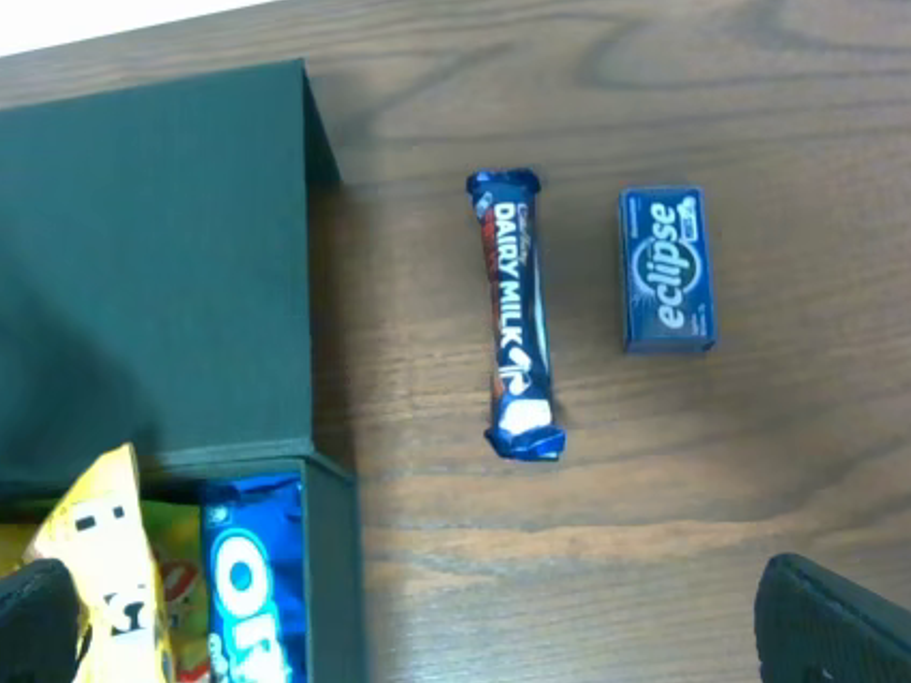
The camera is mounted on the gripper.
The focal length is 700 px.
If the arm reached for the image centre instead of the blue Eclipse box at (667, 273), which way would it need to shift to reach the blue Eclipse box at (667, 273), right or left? right
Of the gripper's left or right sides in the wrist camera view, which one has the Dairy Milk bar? right
